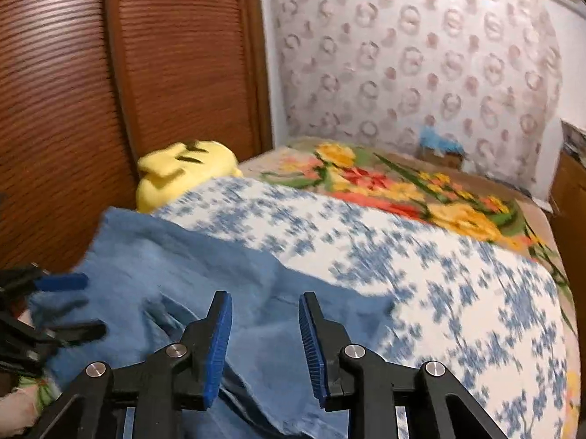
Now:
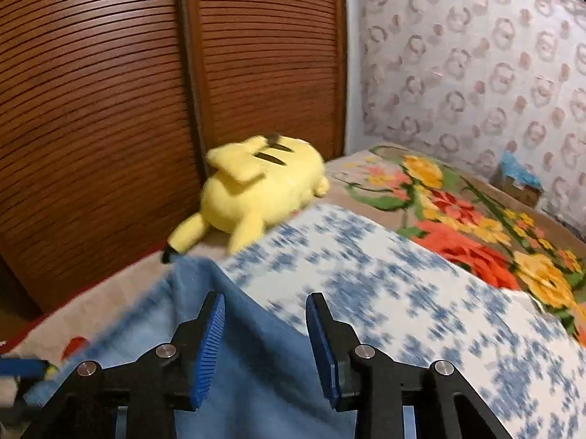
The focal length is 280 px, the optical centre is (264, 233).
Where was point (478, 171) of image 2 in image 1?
[401, 149]
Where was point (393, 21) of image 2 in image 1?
[305, 27]
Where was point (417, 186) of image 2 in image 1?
[329, 167]
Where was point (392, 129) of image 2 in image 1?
[314, 126]
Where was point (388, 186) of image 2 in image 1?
[300, 170]
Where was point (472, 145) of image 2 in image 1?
[391, 127]
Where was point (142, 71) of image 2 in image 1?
[82, 102]
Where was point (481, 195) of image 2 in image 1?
[394, 165]
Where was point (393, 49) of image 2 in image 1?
[307, 53]
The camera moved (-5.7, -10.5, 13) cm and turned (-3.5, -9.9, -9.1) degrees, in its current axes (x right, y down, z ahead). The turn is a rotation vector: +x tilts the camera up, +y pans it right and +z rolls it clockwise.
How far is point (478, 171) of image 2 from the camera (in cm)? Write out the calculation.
In image 1: (401, 149)
Lens distortion: too large to triangulate
Depth by eye ≈ 143.0 cm
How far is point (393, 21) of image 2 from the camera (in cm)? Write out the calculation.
In image 1: (305, 27)
Lens distortion: too large to triangulate
Depth by eye ≈ 132.3 cm
